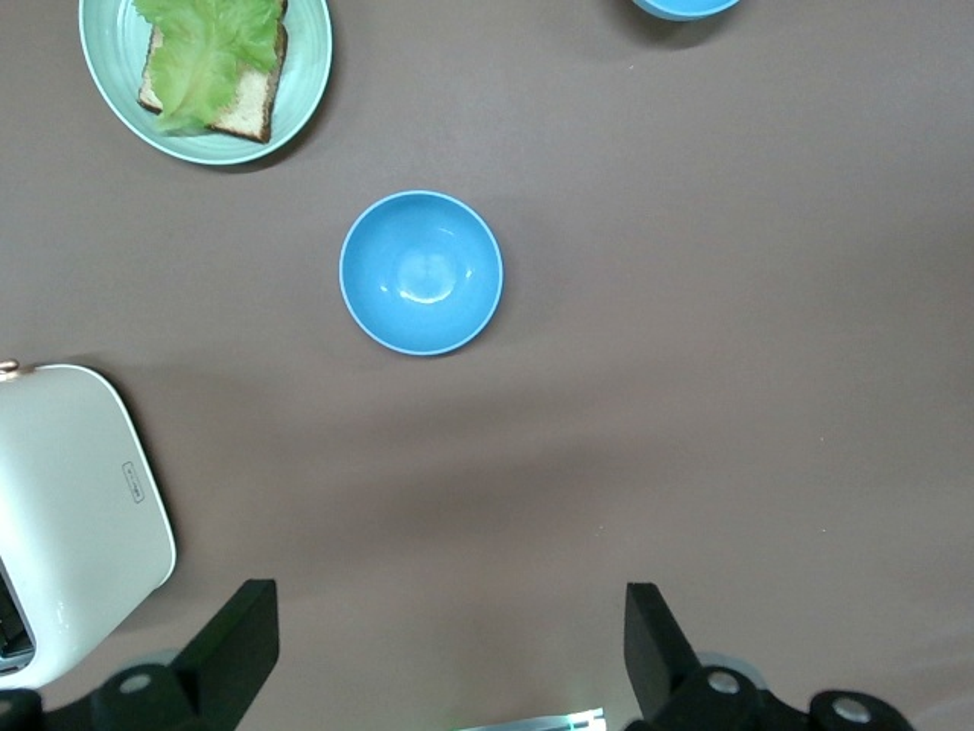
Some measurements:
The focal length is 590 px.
breadth of the small round blue bowl at <420, 267>: 0.136 meters
